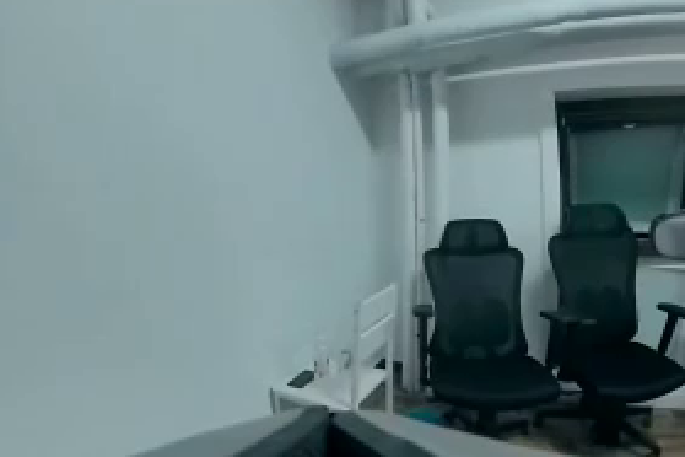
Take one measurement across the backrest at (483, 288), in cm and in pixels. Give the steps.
Actual span ≈ 46.5 cm
Opposite edges: (431, 291), (520, 286)
Span in pixels = √((520 − 431)² + (291 − 286)²) = 89 px
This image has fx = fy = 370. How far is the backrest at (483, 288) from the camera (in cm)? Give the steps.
Depth = focal length × actual span ÷ span in pixels = 370 × 46.5 ÷ 89 = 193.3 cm
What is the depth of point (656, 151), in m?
1.886
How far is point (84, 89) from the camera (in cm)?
85.9
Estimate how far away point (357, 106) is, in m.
2.226
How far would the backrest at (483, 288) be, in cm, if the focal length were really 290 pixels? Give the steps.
Depth = focal length × actual span ÷ span in pixels = 290 × 46.5 ÷ 89 = 151.5 cm
